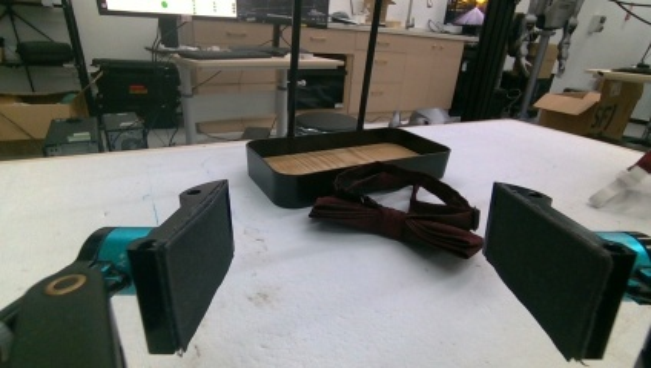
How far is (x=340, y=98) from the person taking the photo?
3.05 metres

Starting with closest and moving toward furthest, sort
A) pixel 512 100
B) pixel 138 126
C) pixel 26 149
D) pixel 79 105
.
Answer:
pixel 138 126
pixel 26 149
pixel 79 105
pixel 512 100

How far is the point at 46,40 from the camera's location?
7.762 feet

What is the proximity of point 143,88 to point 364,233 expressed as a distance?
265.7 centimetres

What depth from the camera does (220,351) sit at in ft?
0.49

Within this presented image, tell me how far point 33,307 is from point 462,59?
3890mm

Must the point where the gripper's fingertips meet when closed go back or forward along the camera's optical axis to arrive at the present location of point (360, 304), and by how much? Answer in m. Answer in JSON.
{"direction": "forward", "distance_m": 0.070}

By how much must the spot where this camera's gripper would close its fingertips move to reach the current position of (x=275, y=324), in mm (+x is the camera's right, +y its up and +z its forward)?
(-35, -63, 53)

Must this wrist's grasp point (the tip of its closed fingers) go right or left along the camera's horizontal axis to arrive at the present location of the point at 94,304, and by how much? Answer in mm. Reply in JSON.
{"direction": "left", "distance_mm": 46}

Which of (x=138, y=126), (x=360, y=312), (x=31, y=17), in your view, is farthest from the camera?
(x=31, y=17)

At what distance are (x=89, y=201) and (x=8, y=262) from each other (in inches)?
2.99

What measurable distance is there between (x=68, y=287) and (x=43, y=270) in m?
0.18

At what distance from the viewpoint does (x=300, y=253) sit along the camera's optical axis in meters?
0.22

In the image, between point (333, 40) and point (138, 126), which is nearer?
point (138, 126)

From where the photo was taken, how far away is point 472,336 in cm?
16.8

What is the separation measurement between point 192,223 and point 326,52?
2.80 m

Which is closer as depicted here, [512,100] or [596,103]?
[596,103]

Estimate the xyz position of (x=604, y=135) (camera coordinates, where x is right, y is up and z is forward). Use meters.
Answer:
(1.698, 0.296, 2.016)

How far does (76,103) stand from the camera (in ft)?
6.75

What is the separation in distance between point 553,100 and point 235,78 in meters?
2.13

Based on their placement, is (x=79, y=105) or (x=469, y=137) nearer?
(x=469, y=137)

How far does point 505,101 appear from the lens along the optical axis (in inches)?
131.38

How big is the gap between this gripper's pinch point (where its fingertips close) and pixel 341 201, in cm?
14.0

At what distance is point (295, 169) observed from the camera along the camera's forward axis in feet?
1.08

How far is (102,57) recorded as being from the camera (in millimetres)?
2546

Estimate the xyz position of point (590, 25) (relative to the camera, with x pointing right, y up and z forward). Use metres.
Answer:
(2.652, 1.596, 3.317)

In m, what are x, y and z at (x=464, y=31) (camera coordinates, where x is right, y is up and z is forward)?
(1.426, 1.575, 3.409)
